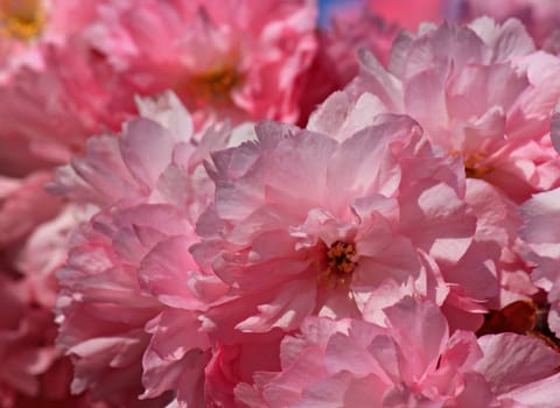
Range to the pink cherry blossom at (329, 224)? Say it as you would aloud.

Twenty-six centimetres

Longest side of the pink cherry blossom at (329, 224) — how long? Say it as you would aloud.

Five centimetres

